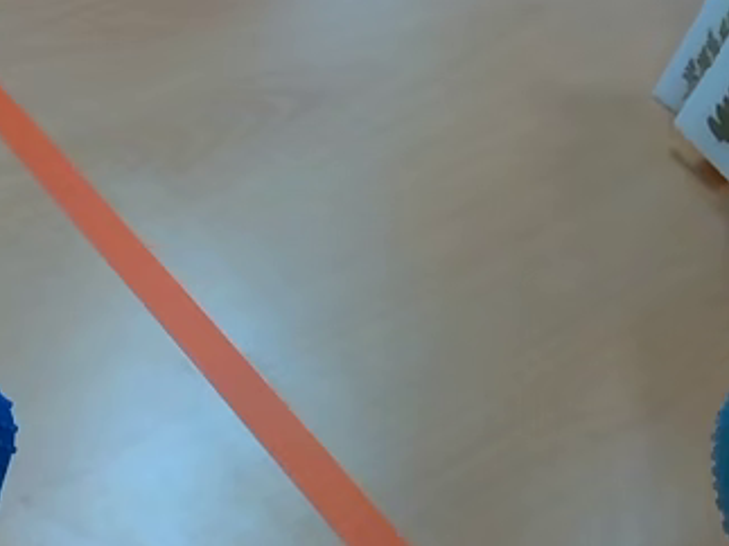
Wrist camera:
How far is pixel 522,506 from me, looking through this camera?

34.2 centimeters

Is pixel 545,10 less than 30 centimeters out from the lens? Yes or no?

no

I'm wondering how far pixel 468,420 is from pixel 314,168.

15.4 centimeters

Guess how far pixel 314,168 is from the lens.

44.5 centimeters

